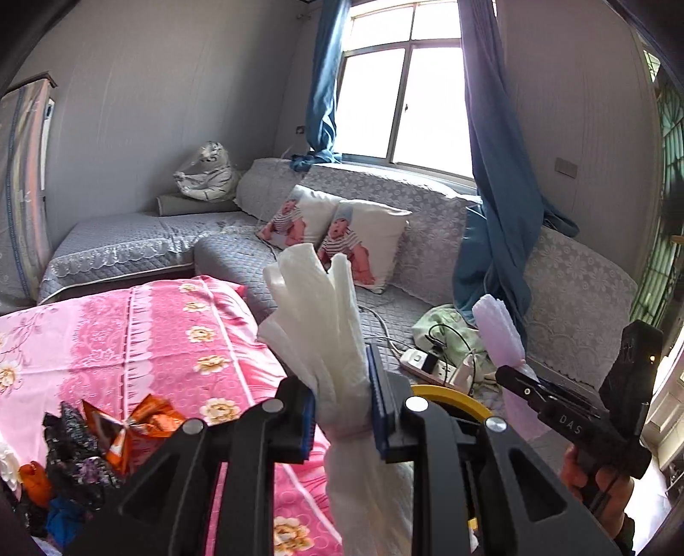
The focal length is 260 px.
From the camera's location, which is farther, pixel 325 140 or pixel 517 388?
pixel 325 140

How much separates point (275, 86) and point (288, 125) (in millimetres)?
509

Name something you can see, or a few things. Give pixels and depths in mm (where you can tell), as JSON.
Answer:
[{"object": "orange wrapper", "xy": [133, 424]}, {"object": "pink bedspread", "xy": [180, 334], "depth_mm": 380}]

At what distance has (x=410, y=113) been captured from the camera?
1.490m

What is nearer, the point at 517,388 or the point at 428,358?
the point at 517,388

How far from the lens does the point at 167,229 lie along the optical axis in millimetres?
1314

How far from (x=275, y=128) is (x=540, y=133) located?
2333 mm

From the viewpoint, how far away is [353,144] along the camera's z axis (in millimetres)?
1876

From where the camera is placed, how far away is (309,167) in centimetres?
163.1

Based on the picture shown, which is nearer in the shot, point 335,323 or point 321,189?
point 335,323

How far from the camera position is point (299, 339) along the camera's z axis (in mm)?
103

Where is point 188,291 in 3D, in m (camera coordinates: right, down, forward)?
(-0.328, 0.001, 0.494)

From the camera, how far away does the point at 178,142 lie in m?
1.647

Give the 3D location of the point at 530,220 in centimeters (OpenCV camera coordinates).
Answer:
(68.3, -25.4, 75.1)

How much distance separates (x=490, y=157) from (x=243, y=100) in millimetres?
2222

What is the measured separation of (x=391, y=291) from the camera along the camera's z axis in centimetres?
110.2

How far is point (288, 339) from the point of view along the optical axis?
103mm

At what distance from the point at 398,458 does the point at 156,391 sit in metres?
0.349
